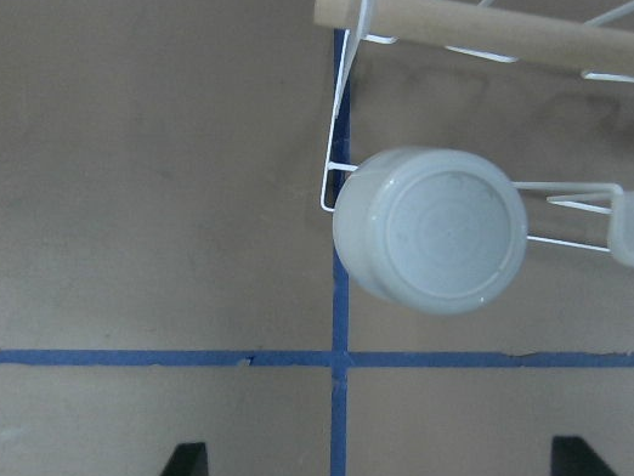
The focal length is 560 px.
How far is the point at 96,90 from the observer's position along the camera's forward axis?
0.348m

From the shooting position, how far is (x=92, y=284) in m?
0.355

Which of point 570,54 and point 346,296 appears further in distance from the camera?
point 346,296

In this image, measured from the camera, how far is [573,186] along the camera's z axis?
0.350 meters

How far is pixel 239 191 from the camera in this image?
13.83 inches

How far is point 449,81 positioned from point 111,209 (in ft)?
0.730

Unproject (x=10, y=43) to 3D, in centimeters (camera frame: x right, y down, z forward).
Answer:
(-18.5, -11.8, 34.7)

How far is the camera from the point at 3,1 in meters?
0.346

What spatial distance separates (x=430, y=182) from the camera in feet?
0.628

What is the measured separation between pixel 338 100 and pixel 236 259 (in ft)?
0.381

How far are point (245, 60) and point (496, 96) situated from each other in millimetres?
155

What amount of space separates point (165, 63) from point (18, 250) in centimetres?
14.7

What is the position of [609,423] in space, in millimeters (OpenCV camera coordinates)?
(189, 120, 357)

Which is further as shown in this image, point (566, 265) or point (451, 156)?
point (566, 265)

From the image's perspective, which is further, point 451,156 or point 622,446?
point 622,446

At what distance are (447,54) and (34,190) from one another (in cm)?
26.6

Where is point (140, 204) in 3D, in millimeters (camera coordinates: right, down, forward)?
(-109, -21, 352)

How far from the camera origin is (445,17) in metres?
0.173

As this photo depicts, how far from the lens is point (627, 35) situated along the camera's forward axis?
17.4 centimetres

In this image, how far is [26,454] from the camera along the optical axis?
362mm

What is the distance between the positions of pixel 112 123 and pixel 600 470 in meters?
0.319
